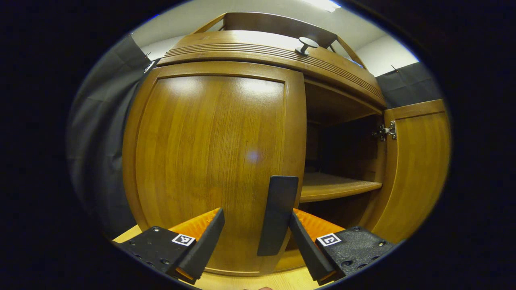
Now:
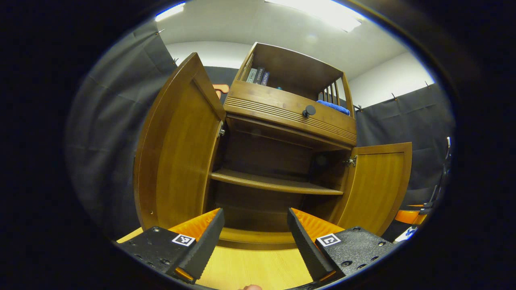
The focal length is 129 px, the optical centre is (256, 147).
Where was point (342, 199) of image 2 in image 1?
[379, 194]
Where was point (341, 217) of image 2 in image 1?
[378, 223]
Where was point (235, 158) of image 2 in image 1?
hidden
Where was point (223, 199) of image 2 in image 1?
hidden
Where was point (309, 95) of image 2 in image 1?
hidden
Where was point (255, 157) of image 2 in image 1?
hidden
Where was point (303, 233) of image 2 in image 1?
on the gripper
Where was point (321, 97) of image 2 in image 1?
hidden
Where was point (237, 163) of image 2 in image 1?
hidden
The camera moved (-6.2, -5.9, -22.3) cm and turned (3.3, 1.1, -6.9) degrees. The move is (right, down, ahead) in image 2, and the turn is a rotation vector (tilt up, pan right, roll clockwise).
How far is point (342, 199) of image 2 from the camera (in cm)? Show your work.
Same point in image 1: (379, 194)
Lens distortion: too large to triangulate
Estimated depth ≈ 41.2 cm
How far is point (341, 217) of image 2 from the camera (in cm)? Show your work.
Same point in image 1: (378, 223)
Lens distortion: too large to triangulate
Estimated depth ≈ 36.0 cm
